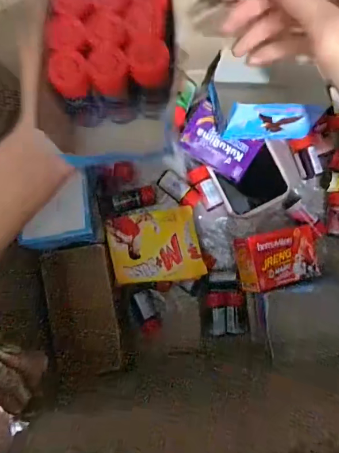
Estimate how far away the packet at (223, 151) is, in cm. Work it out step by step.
Edges: (188, 119), (249, 165)
Real size ≈ 8.9 cm
Size in the image = √((249 - 188)² + (165 - 119)²) = 76 px
Focal length ≈ 360 px
Depth = focal length · real size / size in the image = 360 · 8.9 / 76 = 42.2 cm
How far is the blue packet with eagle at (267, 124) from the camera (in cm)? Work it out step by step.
Edges: (226, 125), (312, 125)
Real size ≈ 9.2 cm
Size in the image = 312 - 226 = 86 px
Depth = focal length · real size / size in the image = 360 · 9.2 / 86 = 38.5 cm
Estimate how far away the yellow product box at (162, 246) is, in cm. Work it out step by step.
Edges: (109, 252), (199, 240)
Real size ≈ 9.8 cm
Size in the image = √((199 - 109)² + (252 - 240)²) = 91 px
Depth = focal length · real size / size in the image = 360 · 9.8 / 91 = 38.8 cm
